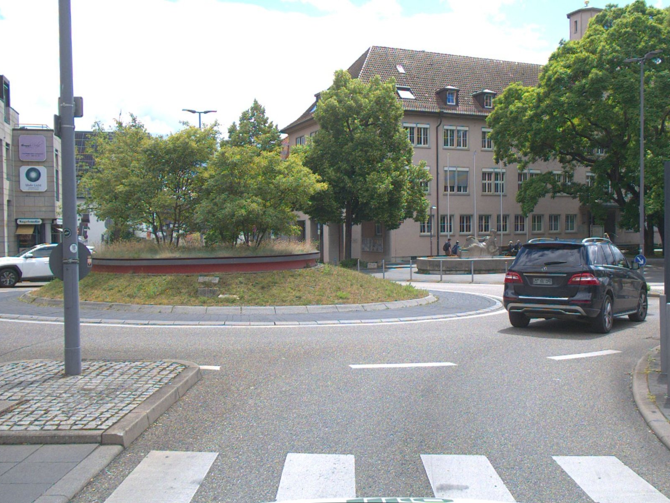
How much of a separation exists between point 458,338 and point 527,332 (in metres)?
1.82

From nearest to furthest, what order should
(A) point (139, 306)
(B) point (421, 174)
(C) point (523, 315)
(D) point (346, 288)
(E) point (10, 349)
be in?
1. (E) point (10, 349)
2. (C) point (523, 315)
3. (A) point (139, 306)
4. (D) point (346, 288)
5. (B) point (421, 174)

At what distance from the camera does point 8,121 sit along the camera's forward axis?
142 feet

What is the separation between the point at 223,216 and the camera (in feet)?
59.9

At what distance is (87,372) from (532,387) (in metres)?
4.91

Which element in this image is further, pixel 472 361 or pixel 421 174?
pixel 421 174

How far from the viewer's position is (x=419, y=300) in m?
18.6

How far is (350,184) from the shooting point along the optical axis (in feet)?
138

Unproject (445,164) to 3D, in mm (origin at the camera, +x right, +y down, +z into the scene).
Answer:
(9143, -6909, 55613)

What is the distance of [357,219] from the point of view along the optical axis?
47.6m

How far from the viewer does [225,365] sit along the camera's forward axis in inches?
340

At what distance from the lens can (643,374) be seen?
26.7 ft

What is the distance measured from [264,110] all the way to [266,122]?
4.12 ft

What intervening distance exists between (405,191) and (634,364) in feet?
109

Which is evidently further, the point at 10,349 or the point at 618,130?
the point at 618,130

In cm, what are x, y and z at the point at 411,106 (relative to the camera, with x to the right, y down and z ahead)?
(617, -1118, 5443)

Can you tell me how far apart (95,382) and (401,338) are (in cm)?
594

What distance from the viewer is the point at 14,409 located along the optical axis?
5930 mm

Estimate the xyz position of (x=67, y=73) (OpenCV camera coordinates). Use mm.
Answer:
(-2705, -1714, 6957)

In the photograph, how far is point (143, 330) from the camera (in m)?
12.9

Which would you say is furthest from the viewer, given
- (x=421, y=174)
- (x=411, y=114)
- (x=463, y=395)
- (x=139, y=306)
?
(x=411, y=114)

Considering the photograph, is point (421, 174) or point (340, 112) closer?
point (340, 112)

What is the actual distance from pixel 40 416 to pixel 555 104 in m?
39.2
